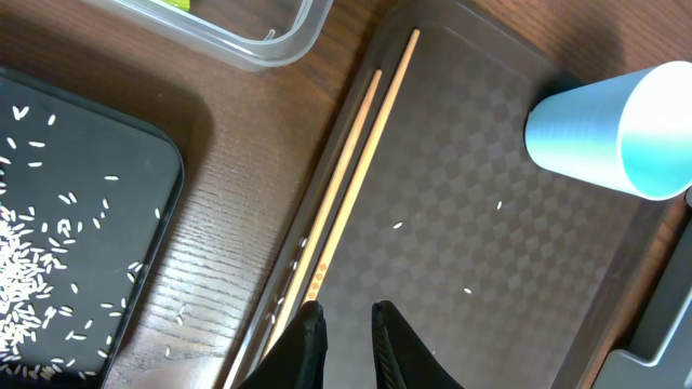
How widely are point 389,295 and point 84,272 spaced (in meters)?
0.199

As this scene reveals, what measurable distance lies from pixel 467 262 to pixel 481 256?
13 millimetres

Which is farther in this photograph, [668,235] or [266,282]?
[668,235]

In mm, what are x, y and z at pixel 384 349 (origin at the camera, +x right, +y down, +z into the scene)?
(7, 32, 73)

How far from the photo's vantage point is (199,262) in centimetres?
22.7

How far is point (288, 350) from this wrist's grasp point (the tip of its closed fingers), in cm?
3.0

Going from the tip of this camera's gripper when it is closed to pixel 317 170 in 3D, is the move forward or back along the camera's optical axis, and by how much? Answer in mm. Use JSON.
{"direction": "forward", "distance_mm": 139}

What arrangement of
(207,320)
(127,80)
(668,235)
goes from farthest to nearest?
1. (668,235)
2. (207,320)
3. (127,80)

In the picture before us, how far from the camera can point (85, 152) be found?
198 millimetres

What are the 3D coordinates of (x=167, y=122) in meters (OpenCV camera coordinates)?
(-0.108, -0.043, 0.208)

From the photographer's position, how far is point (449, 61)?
0.244 meters

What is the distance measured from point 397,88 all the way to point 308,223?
0.356 feet

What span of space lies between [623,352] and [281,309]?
1.074 ft

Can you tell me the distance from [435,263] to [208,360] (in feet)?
0.581

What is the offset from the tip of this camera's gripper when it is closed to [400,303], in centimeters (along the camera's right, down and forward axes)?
(4.1, 4.9, 17.2)

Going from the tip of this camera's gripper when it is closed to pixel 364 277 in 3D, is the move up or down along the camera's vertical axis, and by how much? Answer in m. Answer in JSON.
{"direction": "down", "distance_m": 0.026}

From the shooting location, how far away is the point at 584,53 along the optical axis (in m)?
0.275

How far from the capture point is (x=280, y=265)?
239mm

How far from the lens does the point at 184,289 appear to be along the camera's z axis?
0.228 metres

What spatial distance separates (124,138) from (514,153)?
26.6 centimetres

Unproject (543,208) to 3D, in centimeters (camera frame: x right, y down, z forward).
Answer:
(16.0, 1.1, 28.6)

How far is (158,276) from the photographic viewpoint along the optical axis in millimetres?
223

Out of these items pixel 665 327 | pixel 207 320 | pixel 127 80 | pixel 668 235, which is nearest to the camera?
pixel 127 80

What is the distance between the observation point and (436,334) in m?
0.281

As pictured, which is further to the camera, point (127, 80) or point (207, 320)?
point (207, 320)

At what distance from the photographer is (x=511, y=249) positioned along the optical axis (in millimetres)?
285
